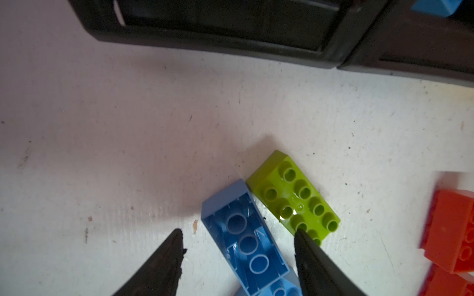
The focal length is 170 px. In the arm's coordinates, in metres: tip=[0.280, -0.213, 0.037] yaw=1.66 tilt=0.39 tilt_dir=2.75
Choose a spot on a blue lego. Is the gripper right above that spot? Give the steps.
Blue lego: pixel (231, 217)
Going straight down, the gripper lands at: (234, 232)
Offset right in the picture: about -0.002 m
Offset up in the picture: about 0.009 m
Picture right, in the arm's axes = (cos(yaw), sin(yaw)) = (cos(1.66), sin(1.66)) = (-0.089, 0.996)
Picture up, in the arm's axes = (-sin(yaw), cos(yaw)) = (-0.996, -0.089)
Move = offset right * picture right + offset up * picture up = -0.002 * (-0.089, 0.996) + 0.009 * (-0.996, -0.089) = (-0.009, -0.003) m
Target = tip + move = (0.280, -0.213) + (-0.009, -0.003) = (0.271, -0.216) m
Length of the move = sqrt((-0.009)^2 + (-0.003)^2) = 0.009 m
Lined up (within 0.02 m)? 0.009 < 0.02, so yes
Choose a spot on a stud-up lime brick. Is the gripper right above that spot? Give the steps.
Stud-up lime brick: pixel (279, 183)
Going straight down, the gripper lands at: (234, 232)
Offset right in the picture: about 0.028 m
Offset up in the picture: about 0.027 m
Picture right, in the arm's axes = (cos(yaw), sin(yaw)) = (cos(1.66), sin(1.66)) = (-0.089, 0.996)
Picture up, in the arm's axes = (-sin(yaw), cos(yaw)) = (-0.996, -0.089)
Move = offset right * picture right + offset up * picture up = 0.028 * (-0.089, 0.996) + 0.027 * (-0.996, -0.089) = (-0.029, 0.025) m
Target = tip + move = (0.280, -0.213) + (-0.029, 0.025) = (0.251, -0.188) m
Length of the move = sqrt((-0.029)^2 + 0.025^2) = 0.038 m
Lined up (within 0.02 m)? 0.038 >= 0.02, so no
